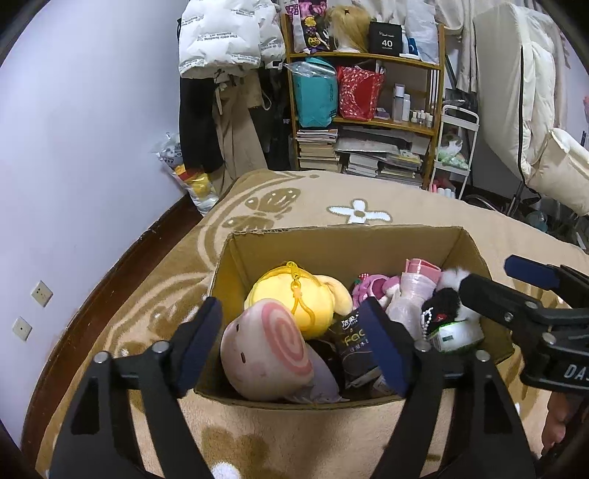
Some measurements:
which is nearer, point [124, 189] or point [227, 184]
point [124, 189]

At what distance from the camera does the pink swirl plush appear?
about 5.4 inches

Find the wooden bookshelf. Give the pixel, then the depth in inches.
[392, 125], 33.6 inches

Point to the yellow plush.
[295, 299]

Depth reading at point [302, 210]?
about 16.0 inches

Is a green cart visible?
no

